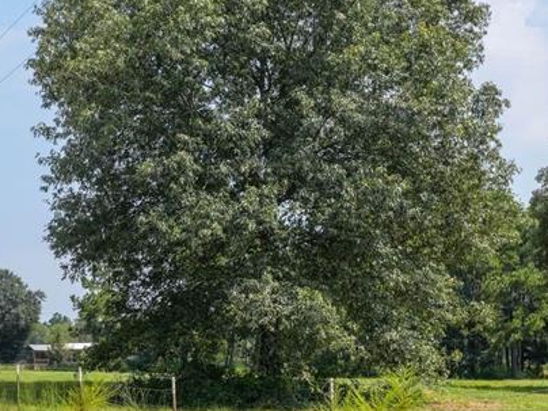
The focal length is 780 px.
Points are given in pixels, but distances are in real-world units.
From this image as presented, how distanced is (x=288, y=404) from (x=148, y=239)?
222 inches

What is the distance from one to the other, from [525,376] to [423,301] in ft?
143

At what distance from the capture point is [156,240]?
19507mm

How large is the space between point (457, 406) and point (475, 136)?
7.16 m

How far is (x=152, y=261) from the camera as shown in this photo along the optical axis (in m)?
21.4

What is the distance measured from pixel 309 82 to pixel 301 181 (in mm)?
2669

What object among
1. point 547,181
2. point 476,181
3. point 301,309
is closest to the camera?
point 301,309

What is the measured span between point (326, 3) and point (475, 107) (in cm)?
558

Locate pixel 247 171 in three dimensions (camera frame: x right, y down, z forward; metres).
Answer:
(-0.67, -0.87, 19.52)

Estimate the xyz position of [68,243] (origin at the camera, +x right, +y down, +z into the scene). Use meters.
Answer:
(-5.58, 1.02, 21.05)

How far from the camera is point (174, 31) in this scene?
18774 mm

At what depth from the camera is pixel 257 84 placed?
21382 millimetres

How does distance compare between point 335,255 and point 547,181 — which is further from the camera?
point 547,181

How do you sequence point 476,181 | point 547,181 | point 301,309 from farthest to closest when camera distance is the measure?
point 547,181 > point 476,181 > point 301,309

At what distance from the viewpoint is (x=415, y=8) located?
2182cm

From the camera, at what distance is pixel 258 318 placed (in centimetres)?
1811

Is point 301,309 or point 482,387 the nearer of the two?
point 301,309

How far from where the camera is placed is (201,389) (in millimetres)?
21200

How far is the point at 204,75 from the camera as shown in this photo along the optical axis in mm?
19755

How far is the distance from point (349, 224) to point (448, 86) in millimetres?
4756

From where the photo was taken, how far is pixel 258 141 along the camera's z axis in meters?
19.5

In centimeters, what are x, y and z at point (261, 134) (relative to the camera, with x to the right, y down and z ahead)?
(-32, -177, 1931)
